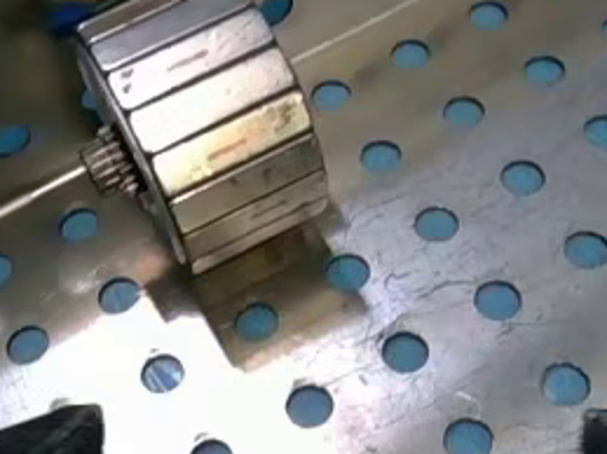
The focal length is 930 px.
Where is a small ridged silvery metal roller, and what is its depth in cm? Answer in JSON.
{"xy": [207, 139], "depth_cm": 11.3}
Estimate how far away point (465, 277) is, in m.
0.127
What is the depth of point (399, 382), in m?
0.121
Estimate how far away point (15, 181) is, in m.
0.140
